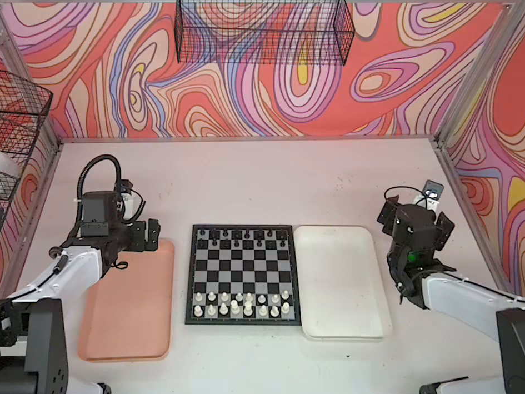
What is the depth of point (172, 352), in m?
0.85
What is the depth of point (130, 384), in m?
0.83
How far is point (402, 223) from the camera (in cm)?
70.8
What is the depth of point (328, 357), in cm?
83.7
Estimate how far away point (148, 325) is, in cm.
87.5
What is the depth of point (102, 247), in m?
0.66
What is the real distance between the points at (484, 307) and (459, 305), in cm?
5.5
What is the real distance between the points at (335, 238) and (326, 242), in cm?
2.5
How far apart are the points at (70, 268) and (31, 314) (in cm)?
12.3
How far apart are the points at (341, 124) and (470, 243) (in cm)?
47.7
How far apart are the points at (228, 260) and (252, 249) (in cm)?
6.5
